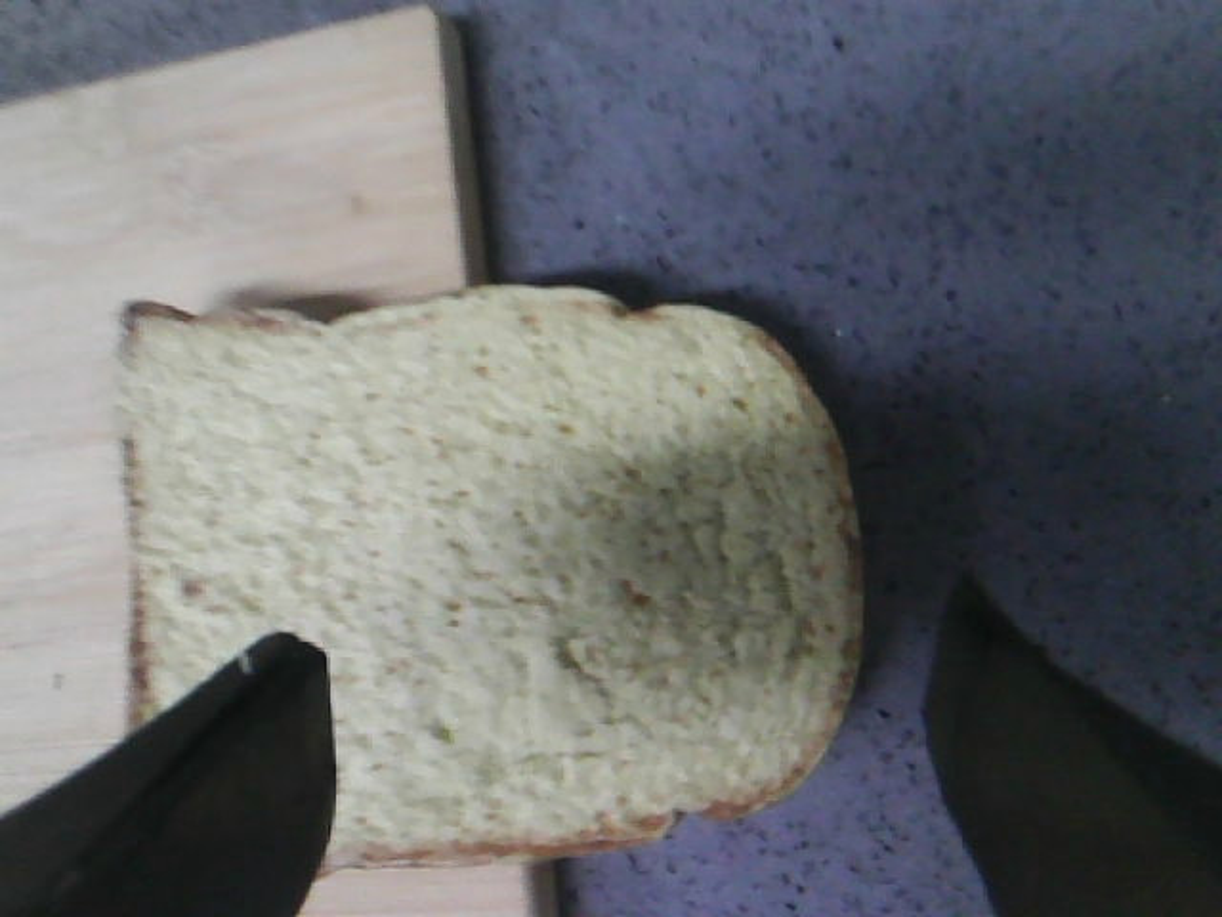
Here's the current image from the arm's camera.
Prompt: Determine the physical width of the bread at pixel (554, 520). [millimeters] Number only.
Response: 143

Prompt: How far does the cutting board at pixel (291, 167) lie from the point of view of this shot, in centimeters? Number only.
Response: 21.2

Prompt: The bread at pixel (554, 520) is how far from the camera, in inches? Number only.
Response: 7.3

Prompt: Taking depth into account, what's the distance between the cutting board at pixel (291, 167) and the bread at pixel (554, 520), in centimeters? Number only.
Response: 10.1

